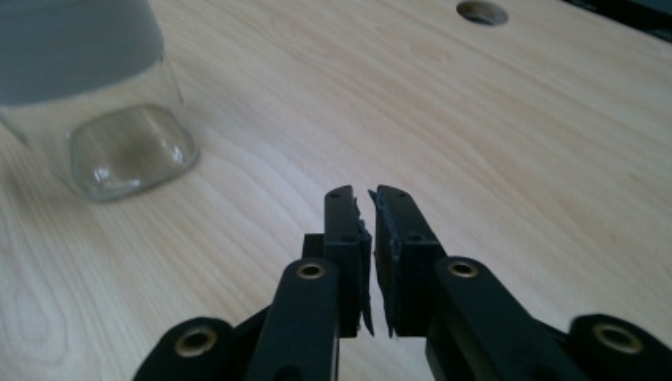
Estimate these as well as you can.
1. Camera-to-spot at (644, 207) range? Round it.
21 cm
2. Give the depth of the spot at (557, 80) relative to the camera. Round it.
27 cm
3. What's the camera's distance to the spot at (59, 210)? Round it.
18 cm
4. Is the spot at (435, 192) out past 30 cm from the camera? Return a boolean.
false
5. the spot at (446, 161) further from lens than the spot at (156, 53)
Return a boolean.
true
6. Tell me how far it is between the spot at (446, 161) and the spot at (644, 207). Round it.
12 cm
